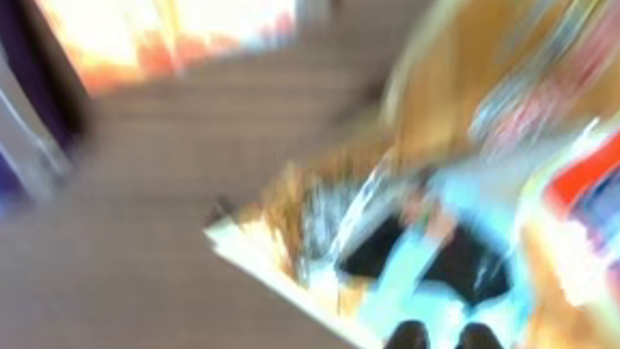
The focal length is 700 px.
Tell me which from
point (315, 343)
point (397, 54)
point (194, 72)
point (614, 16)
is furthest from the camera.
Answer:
point (315, 343)

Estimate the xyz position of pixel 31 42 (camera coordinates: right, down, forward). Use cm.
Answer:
(-8.9, -4.4, 24.4)

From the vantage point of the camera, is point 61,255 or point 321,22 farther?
point 61,255

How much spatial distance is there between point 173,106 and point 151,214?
5.0 cm

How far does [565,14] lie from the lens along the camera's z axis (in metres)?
0.150

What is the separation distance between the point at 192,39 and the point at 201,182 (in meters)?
0.074

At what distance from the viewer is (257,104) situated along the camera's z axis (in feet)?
0.732

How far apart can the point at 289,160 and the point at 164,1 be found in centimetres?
6.9

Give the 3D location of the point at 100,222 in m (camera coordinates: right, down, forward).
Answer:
(-0.077, 0.017, 0.284)

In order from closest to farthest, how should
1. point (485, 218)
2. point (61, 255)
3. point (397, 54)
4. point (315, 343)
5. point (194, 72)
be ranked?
point (485, 218) < point (397, 54) < point (194, 72) < point (315, 343) < point (61, 255)

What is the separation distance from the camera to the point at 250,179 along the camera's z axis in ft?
0.793

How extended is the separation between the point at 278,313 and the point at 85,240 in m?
0.082

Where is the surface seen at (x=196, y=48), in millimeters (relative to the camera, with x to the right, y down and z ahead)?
(-29, -33, 189)

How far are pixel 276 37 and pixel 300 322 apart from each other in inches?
4.50

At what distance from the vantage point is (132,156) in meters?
0.257

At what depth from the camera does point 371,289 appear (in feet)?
0.568

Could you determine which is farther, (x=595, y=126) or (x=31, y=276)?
(x=31, y=276)

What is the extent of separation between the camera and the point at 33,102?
229 mm

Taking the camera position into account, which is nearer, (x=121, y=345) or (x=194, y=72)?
(x=194, y=72)

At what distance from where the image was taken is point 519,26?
0.161 meters

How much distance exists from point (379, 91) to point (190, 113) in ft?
0.221

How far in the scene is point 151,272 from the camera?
288 mm

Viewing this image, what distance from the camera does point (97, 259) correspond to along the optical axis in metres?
0.297
